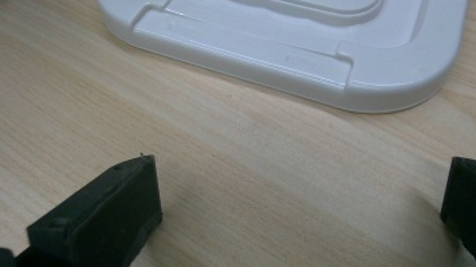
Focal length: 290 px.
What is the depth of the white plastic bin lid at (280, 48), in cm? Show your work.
Real size ≈ 13.1 cm
Edges: (144, 48), (457, 48)
Size in the image = 457 - 144 = 313 px
Depth = focal length * real size / size in the image = 290 * 13.1 / 313 = 12.1 cm
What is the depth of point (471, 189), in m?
0.073
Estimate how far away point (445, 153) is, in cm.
10.7
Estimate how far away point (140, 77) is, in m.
0.124
